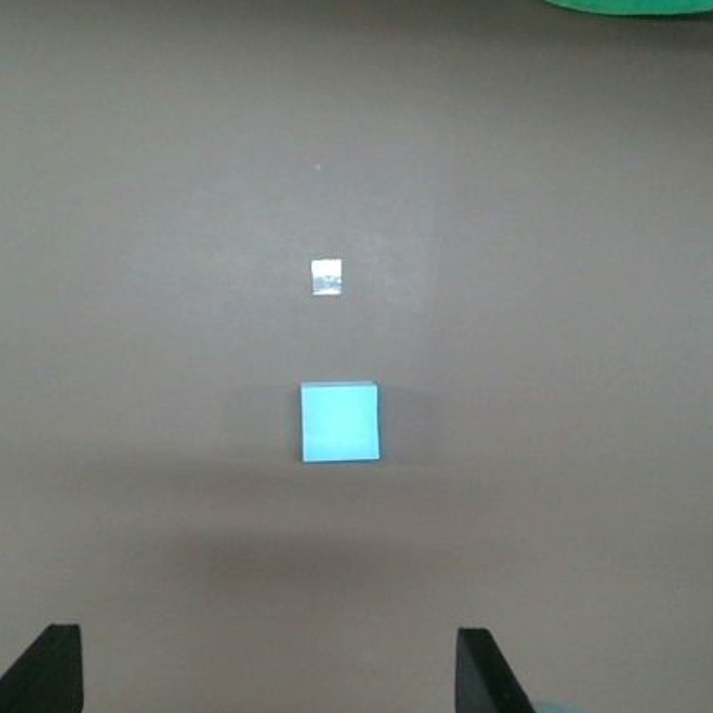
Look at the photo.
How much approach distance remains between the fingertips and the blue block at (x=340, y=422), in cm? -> Around 35.7 cm
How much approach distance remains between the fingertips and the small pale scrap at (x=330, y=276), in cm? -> Around 41.1 cm
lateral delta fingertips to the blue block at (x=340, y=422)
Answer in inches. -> Right 1.3 in
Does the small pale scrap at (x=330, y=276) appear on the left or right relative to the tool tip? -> Right
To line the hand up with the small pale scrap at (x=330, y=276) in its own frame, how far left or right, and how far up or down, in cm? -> Right 2.6 cm, up 13.7 cm
